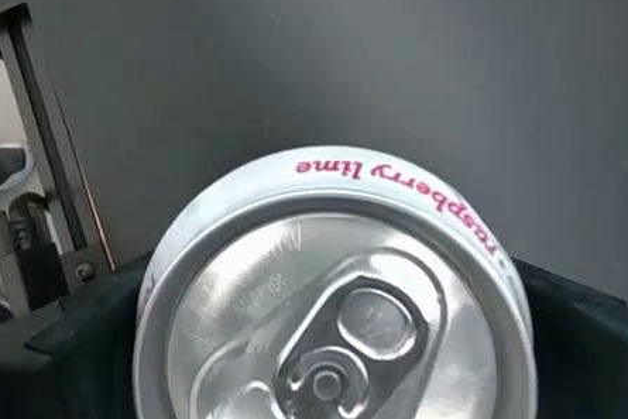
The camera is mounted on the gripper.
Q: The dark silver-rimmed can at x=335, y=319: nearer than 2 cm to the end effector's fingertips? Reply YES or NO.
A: NO
